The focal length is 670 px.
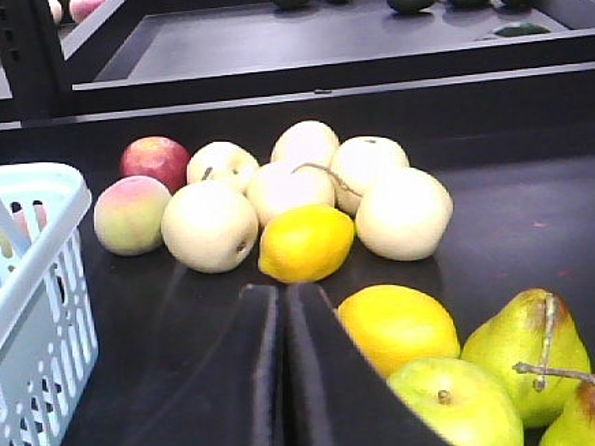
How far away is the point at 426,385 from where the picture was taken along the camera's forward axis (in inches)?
15.29

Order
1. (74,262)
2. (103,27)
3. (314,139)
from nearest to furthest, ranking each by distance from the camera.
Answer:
(74,262)
(314,139)
(103,27)

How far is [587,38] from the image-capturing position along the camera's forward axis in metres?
0.863

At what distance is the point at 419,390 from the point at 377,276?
0.690 feet

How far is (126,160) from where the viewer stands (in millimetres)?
712

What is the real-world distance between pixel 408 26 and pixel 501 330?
0.929 m

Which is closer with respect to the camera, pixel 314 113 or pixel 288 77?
pixel 314 113

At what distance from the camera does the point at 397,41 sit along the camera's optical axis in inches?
46.06

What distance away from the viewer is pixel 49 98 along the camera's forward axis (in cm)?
83.6

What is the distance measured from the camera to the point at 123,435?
18.47 inches

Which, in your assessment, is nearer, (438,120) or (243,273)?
(243,273)

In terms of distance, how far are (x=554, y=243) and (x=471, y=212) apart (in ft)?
0.283

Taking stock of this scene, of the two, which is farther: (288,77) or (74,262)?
(288,77)

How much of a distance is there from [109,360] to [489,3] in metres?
1.092

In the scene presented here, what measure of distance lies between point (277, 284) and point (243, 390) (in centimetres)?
51.0

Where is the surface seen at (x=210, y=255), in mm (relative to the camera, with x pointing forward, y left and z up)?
(589, 76, -28)

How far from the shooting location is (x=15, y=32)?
77.9cm

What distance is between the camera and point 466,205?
0.678m

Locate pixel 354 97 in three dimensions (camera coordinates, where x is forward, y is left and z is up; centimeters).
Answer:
(78.5, -6.6, 14.7)

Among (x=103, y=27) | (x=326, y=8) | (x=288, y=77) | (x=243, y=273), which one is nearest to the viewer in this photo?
(x=243, y=273)

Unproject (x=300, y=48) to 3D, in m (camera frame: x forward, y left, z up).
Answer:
(1.185, -0.006, 0.311)

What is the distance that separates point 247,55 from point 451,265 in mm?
716

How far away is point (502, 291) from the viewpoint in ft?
1.826
